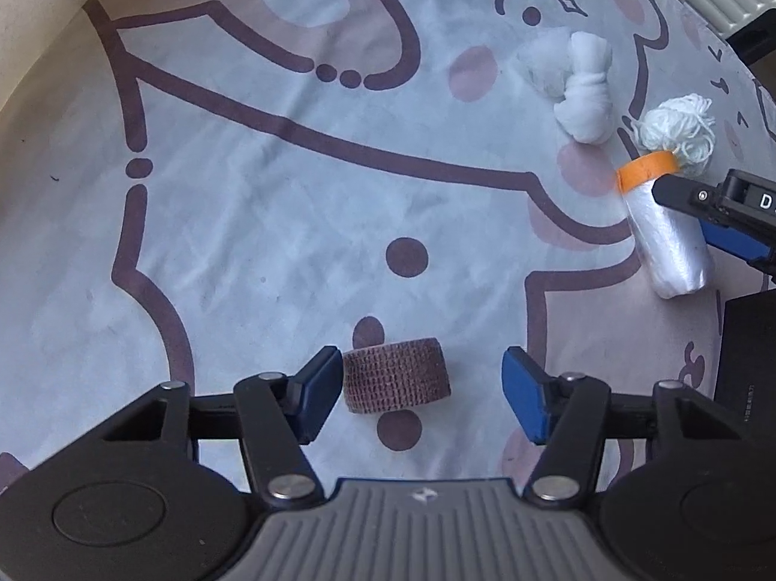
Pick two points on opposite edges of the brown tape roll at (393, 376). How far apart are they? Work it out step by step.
Real size ≈ 2.6 cm
Opposite edges: (389, 344), (400, 409)
Size in pixels = sqrt((400 - 389)^2 + (409 - 344)^2) = 66 px
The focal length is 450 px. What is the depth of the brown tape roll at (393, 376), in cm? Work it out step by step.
Distance from the camera = focal length * real size / size in pixels = 450 * 2.6 / 66 = 17.7 cm
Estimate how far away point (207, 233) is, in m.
0.191
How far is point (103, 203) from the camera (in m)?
0.178
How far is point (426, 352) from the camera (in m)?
0.172
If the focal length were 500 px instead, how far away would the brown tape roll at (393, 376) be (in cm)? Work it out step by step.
Distance from the camera = focal length * real size / size in pixels = 500 * 2.6 / 66 = 19.7 cm
